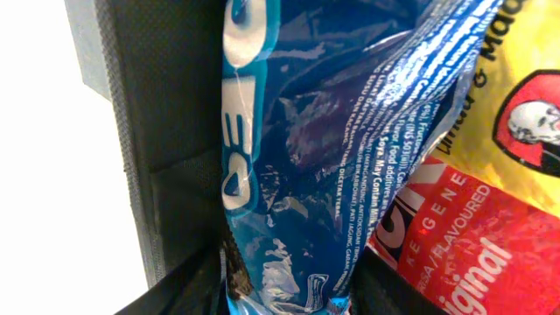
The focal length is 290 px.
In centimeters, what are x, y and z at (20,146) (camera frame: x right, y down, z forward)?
(-26.0, -1.1, 27.9)

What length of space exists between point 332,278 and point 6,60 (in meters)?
0.31

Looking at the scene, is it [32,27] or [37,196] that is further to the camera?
[37,196]

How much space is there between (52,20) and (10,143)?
0.13 m

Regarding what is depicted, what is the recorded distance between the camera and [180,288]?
0.06 metres

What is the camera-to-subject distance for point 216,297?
84 millimetres

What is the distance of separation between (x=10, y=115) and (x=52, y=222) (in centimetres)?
17.1

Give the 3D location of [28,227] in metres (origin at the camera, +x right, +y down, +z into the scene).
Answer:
(-0.310, 0.085, 0.343)

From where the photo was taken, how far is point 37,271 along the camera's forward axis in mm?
398

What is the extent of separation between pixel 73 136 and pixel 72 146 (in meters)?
0.01

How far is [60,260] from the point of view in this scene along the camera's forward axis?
1.366ft

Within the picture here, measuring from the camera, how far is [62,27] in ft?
0.80

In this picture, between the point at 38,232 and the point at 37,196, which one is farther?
the point at 38,232

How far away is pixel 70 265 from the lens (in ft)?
1.43

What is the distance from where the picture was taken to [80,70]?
10.66 inches

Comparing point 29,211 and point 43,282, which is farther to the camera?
point 43,282

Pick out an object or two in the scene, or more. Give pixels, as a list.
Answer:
- blue packet [324, 131]

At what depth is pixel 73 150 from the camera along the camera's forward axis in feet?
1.06
